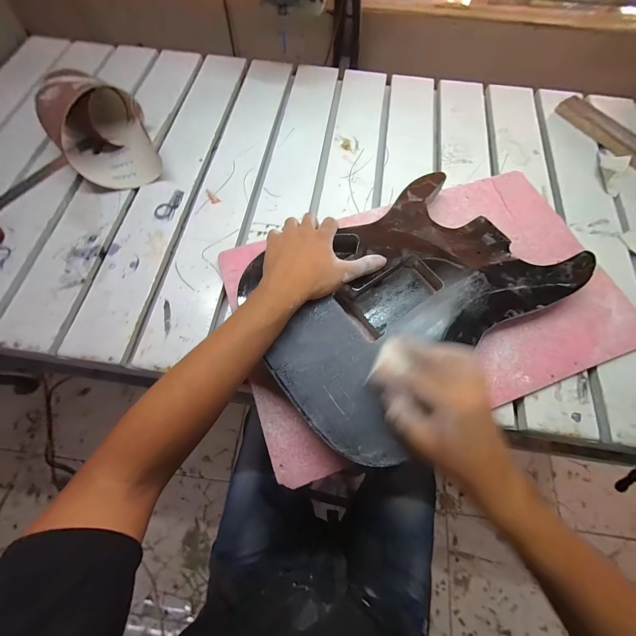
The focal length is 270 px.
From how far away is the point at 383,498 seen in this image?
21.42 inches

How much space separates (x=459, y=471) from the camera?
0.771 feet

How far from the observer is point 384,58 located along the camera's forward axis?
683 mm

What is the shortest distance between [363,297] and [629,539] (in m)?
1.389

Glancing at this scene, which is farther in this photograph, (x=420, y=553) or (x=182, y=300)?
(x=420, y=553)

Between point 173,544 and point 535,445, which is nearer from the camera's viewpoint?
point 535,445

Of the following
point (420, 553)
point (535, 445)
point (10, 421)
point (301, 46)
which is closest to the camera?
point (535, 445)

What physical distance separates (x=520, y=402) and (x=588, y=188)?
41.1 centimetres

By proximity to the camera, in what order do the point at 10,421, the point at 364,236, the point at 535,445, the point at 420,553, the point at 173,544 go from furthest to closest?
the point at 10,421 > the point at 173,544 > the point at 420,553 > the point at 535,445 > the point at 364,236

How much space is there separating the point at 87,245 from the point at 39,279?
3.17 inches

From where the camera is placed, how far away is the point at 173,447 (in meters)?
0.251

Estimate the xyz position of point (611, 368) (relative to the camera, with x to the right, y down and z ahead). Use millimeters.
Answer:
(395, 68, 368)

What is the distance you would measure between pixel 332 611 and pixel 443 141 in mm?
783

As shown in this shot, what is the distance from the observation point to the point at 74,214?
449 mm

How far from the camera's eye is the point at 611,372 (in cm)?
36.7

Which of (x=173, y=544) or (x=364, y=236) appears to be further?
(x=173, y=544)

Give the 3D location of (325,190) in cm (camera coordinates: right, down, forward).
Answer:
(1.4, -22.2, 47.7)

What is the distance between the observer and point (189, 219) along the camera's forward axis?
45.6cm

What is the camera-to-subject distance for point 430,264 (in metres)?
0.365

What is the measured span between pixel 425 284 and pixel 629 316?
29.4 cm

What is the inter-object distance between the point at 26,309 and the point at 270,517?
1.710 ft

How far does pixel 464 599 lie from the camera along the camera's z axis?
893mm

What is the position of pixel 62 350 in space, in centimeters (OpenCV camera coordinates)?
(-34.6, 4.4, 37.0)
